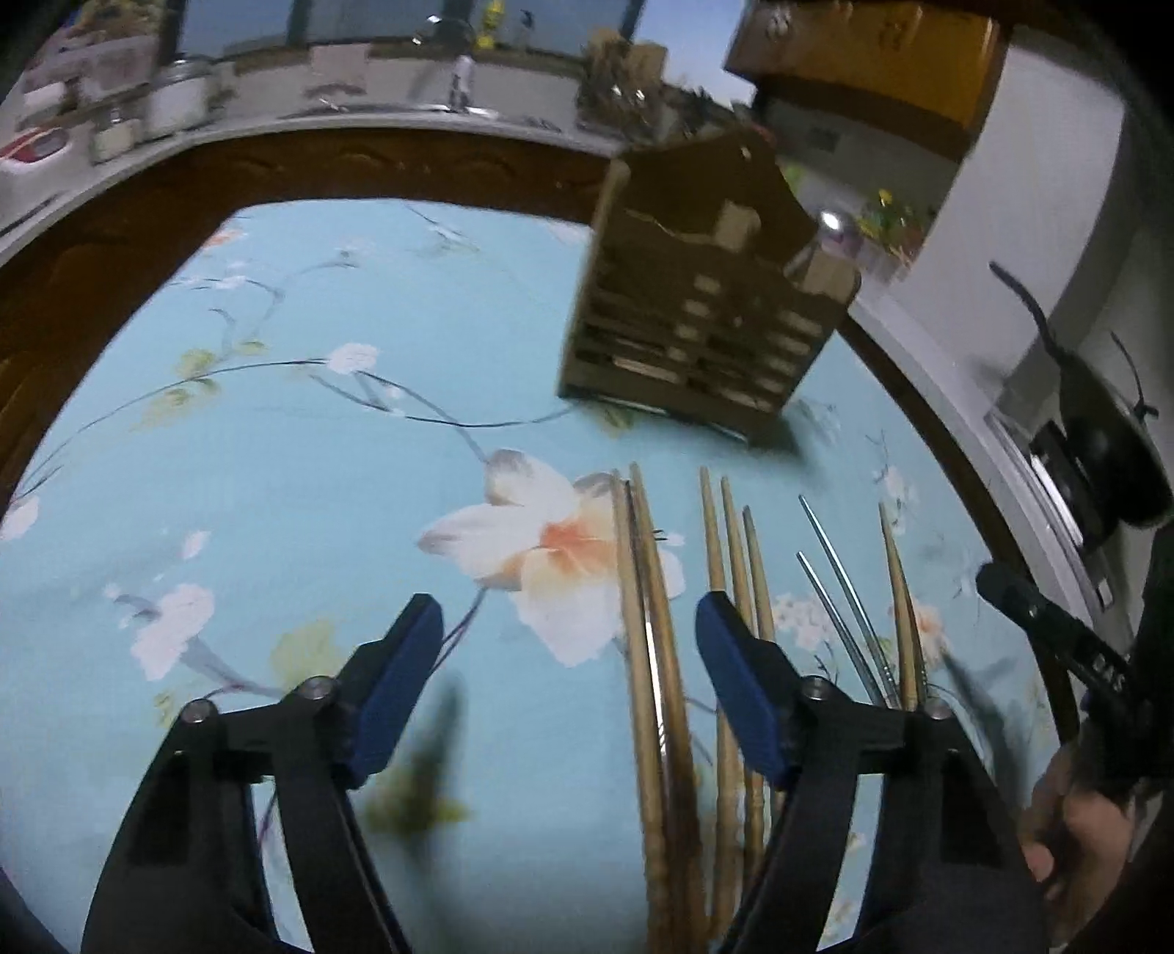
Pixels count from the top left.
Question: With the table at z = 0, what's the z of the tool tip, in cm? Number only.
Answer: 4.6

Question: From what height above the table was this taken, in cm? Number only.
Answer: 16.4

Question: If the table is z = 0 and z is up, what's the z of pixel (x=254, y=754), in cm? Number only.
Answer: 7.9

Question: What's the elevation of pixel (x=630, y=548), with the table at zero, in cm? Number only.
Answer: 0.0

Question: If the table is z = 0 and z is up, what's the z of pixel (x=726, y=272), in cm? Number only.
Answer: 10.2

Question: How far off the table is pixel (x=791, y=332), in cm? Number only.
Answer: 8.3

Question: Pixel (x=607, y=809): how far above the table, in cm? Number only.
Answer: 0.0

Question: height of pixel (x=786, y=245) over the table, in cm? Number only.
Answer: 12.0

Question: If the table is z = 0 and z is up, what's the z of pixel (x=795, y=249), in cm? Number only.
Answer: 12.0

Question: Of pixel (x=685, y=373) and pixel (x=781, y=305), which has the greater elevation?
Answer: pixel (x=781, y=305)

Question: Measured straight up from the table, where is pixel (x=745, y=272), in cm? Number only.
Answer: 10.6

